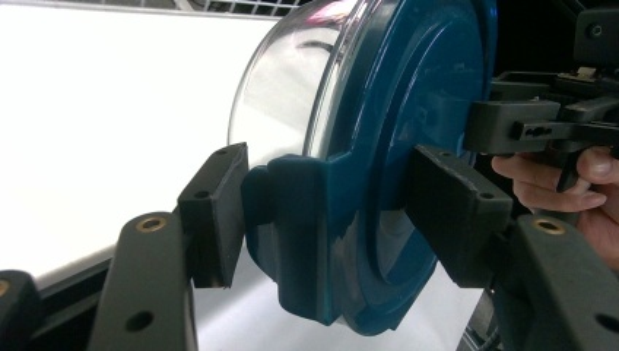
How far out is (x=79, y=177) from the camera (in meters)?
0.32

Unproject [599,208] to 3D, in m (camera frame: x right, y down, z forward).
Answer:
(0.198, 0.022, 0.215)

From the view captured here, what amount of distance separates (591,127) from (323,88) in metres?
0.14

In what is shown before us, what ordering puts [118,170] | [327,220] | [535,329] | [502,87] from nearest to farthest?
[535,329] < [327,220] < [502,87] < [118,170]

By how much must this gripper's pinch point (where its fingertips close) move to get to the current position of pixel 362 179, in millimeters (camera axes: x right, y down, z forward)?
(11, 6, -16)

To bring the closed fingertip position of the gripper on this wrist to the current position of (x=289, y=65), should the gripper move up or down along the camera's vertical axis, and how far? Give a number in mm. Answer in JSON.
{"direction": "up", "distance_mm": 34}

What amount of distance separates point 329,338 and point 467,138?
312 mm

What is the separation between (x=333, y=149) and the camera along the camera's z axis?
0.09 metres

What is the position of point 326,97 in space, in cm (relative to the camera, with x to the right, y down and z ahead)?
(0.5, -2.2, 8.9)

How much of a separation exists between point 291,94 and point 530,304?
0.08 m

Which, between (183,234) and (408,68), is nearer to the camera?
(183,234)

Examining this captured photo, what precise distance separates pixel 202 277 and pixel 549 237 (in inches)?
3.18

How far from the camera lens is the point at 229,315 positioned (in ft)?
1.10

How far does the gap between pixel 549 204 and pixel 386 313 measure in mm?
159

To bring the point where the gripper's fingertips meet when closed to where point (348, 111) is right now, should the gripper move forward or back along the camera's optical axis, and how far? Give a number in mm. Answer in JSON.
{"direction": "back", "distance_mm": 22}

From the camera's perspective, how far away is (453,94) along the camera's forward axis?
0.13 meters

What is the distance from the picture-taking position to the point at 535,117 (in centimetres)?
14.9

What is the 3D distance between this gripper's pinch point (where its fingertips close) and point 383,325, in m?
0.07

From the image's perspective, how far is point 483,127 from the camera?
0.15 meters

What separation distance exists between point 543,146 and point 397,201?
103mm

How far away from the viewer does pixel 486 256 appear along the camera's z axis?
81 millimetres

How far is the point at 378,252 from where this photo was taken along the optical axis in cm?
10.4

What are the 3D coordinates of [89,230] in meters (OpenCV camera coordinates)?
(-0.213, 0.053, 0.304)

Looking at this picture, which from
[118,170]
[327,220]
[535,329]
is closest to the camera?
[535,329]

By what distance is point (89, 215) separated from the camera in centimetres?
31.0

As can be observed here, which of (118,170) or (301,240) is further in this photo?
(118,170)

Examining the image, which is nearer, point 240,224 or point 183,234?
point 183,234
